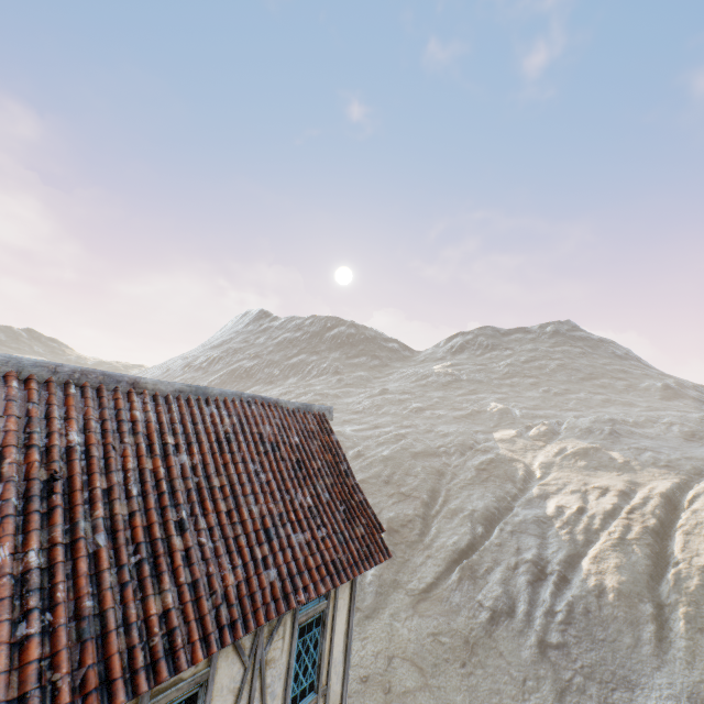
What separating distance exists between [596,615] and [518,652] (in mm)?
5374

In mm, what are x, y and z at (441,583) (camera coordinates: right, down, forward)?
(6304, 16281, 24750)

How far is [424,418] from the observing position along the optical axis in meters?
57.9

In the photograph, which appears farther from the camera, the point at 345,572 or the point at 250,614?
the point at 345,572

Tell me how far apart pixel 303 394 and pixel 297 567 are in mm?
72248

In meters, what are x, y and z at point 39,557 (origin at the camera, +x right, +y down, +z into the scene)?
(-3.10, 2.03, 3.48)

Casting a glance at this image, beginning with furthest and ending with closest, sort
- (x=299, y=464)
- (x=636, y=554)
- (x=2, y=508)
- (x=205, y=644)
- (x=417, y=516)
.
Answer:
(x=417, y=516) → (x=636, y=554) → (x=299, y=464) → (x=205, y=644) → (x=2, y=508)

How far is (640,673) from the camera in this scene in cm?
1786

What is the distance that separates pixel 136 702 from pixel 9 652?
1526 mm

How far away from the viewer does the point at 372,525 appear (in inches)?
311

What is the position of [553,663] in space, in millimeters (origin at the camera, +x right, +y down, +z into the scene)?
(10761, 16625, 18766)

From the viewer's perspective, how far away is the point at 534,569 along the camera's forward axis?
24359mm

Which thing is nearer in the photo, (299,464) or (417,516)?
(299,464)

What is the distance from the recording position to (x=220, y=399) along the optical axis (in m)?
6.96

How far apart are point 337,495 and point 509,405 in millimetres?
61480

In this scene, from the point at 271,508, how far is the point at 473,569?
24.9m

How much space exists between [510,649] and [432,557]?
780 centimetres

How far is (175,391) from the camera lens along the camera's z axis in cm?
620

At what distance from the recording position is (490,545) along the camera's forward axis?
2711cm

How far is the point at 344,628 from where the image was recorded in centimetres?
686

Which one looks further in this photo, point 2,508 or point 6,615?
point 2,508

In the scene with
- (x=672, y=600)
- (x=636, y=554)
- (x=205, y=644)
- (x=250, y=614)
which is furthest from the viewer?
(x=636, y=554)

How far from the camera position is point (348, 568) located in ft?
21.0
